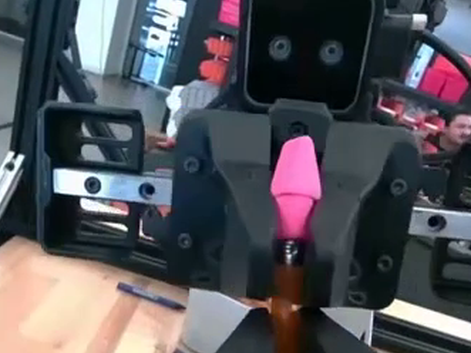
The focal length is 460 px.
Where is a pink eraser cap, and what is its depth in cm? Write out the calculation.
Pixel: (296, 175)
Opposite edges: (271, 187), (320, 187)
Span in the image = 320 − 271 = 49 px
Real span ≈ 1.2 cm
Distance = focal length × real span ÷ span in the image = 460 × 1.2 ÷ 49 = 11.3 cm
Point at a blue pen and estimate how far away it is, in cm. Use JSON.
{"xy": [128, 288], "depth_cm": 55.5}
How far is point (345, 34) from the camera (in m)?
0.17
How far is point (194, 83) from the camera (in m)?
2.60
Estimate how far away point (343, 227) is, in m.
0.10
